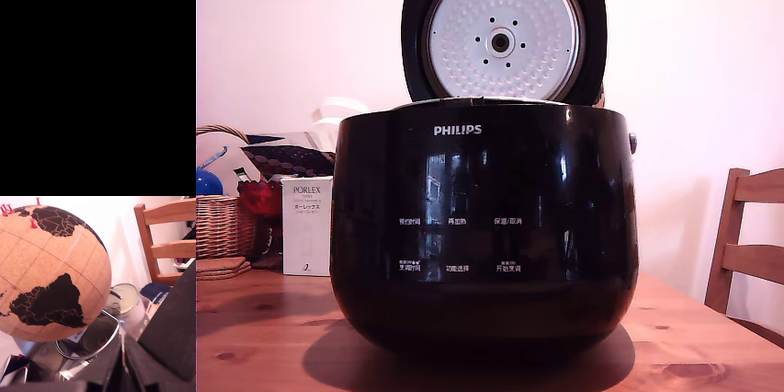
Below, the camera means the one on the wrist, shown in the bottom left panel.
What's the 3D distance the surface at (95,259) to the surface at (69,354)? Tell me briefly.
Answer: 24.6cm
Please compute the straight-line distance between the surface at (115,349) and the surface at (166,270). Tell me briefly.
Answer: About 99.7cm.
Would the surface at (115,349) be farther from the viewpoint than the surface at (95,259)? (Y/N)
Answer: N
Guess how far the surface at (30,290) is from the lens. Tell me briefly.
Answer: That's 28.6cm.
Say whether the surface at (110,374) is located less than 20cm from the camera that shot this. (Y/N)
Answer: Y
I want to know how far the surface at (166,270) is from the camera. Tell me briefly.
Answer: 103.7cm, roughly.
What is the distance between the camera and the surface at (109,374)? Tell me briefly.
Answer: Somewhere near 8.6cm.
I want to know how far the surface at (69,354) is from the camera. Tell me briefly.
Answer: Maybe 47.7cm.
